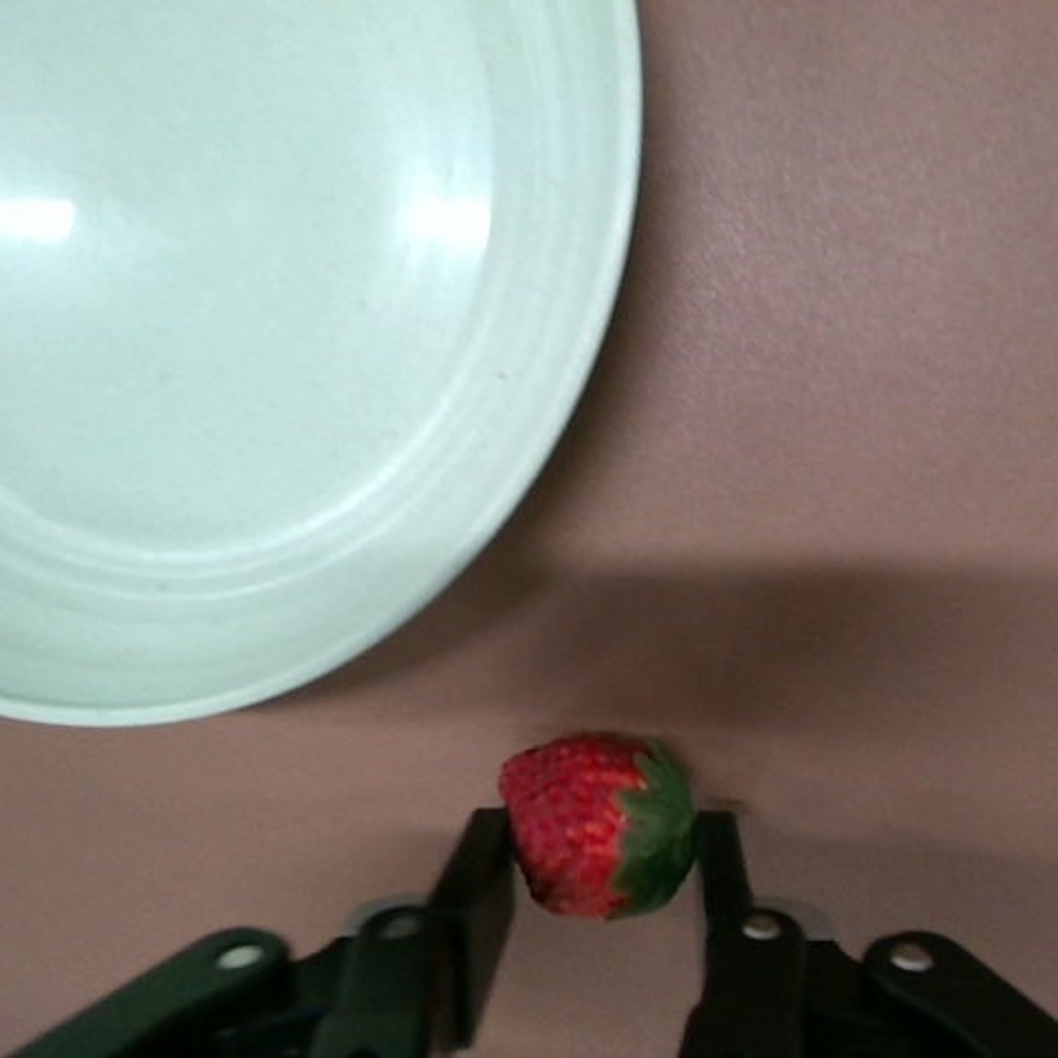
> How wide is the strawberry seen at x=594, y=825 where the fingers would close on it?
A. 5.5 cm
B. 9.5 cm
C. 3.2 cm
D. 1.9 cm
C.
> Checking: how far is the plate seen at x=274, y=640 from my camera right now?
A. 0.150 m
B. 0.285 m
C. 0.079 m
A.
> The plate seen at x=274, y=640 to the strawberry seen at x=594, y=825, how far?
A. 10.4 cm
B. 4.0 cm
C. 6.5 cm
C.
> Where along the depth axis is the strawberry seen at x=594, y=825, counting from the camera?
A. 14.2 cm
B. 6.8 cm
A.
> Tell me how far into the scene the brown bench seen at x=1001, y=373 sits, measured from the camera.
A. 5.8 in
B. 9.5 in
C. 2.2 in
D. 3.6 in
A.
